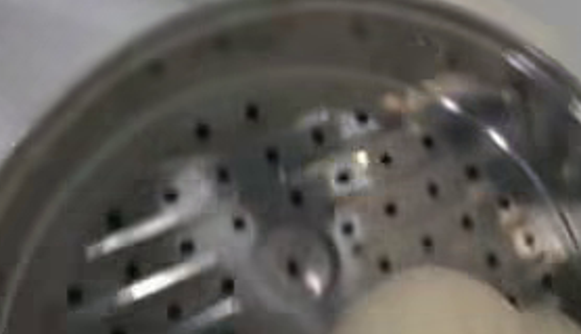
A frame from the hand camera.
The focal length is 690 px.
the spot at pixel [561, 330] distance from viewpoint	30.3 centimeters.
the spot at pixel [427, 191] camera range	33.7 centimeters.
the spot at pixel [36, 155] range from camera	24.0 centimeters.
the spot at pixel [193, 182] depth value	31.8 centimeters.
